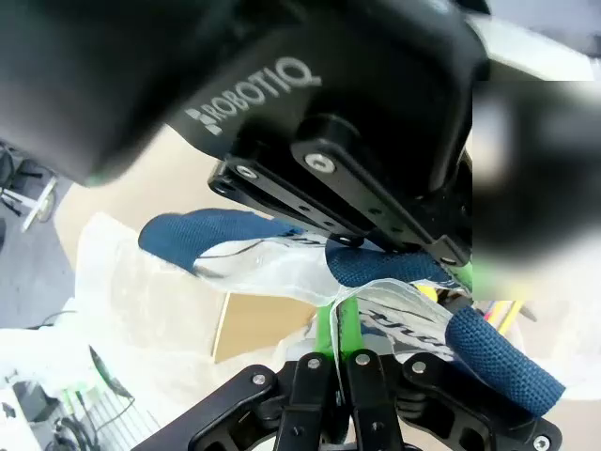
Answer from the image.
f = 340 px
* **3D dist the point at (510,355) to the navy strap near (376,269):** 6 centimeters
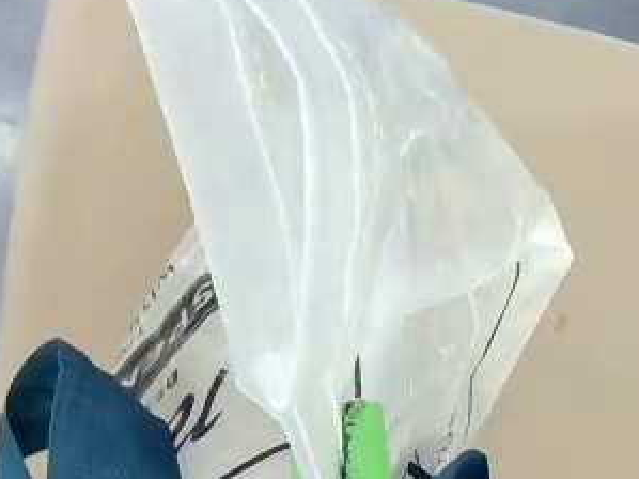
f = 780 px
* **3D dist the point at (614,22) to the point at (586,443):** 105 centimeters
